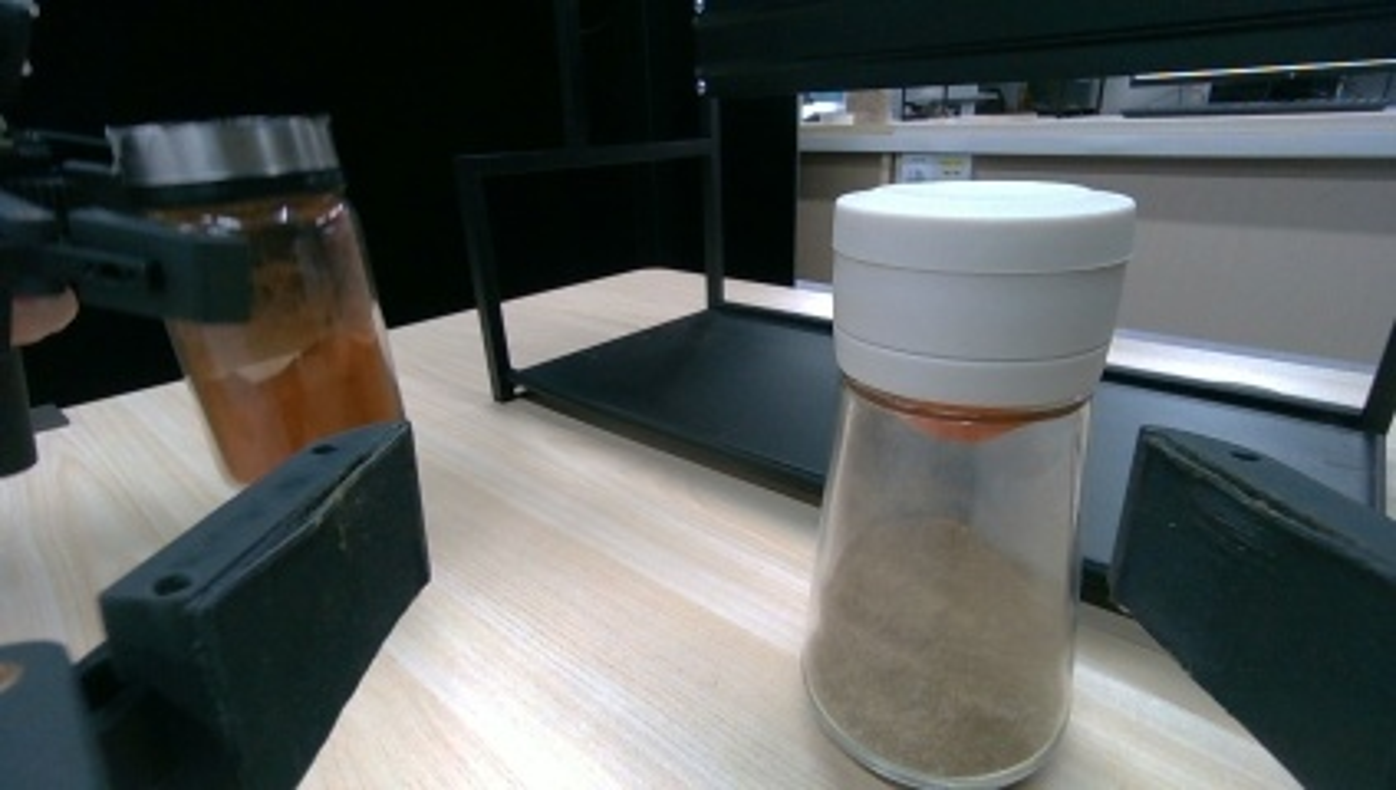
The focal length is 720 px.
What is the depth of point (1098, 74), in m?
0.334
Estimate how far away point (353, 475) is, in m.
0.076
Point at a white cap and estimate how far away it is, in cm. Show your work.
Location: (976, 261)
Opposite edges: (834, 294), (1117, 294)
Apparent span = 1117 - 834 = 283 px
Physical span ≈ 5.5 cm
Distance = focal length * physical span / apparent span = 720 * 5.5 / 283 = 14.0 cm
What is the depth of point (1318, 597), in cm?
6.6
